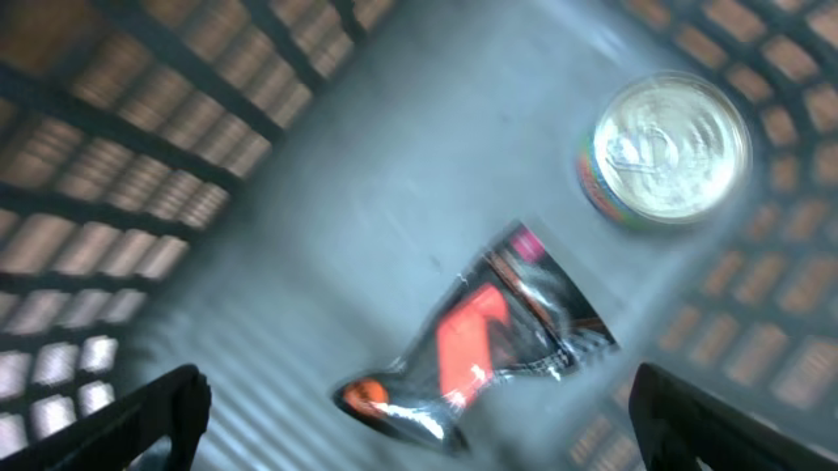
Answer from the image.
How much is the width of the tin can in cm? No need to be exact.
~10 centimetres

